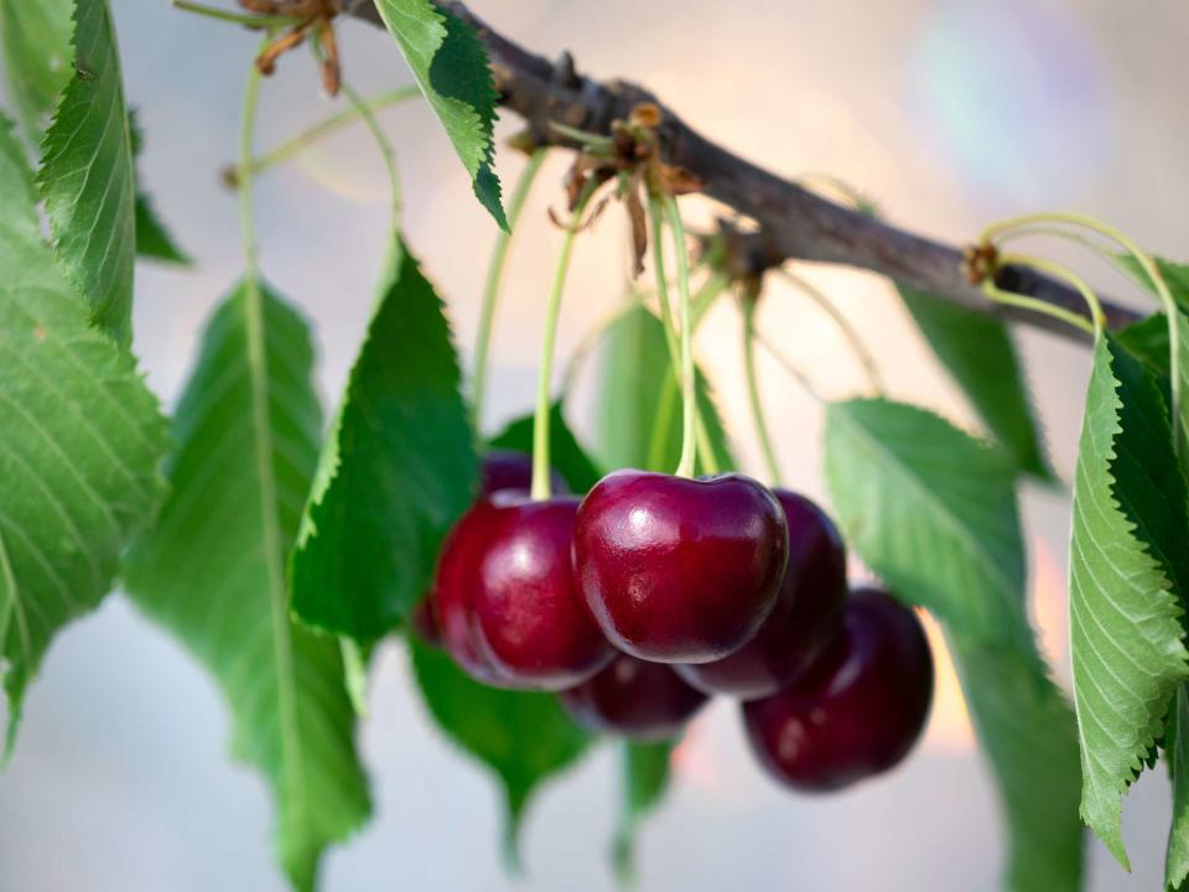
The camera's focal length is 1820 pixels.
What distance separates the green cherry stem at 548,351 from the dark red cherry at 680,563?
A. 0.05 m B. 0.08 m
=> A
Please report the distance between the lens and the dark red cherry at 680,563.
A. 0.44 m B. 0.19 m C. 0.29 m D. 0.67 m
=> B
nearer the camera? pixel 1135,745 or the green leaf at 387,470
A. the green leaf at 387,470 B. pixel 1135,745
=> B
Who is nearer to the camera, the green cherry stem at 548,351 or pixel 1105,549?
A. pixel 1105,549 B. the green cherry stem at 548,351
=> A
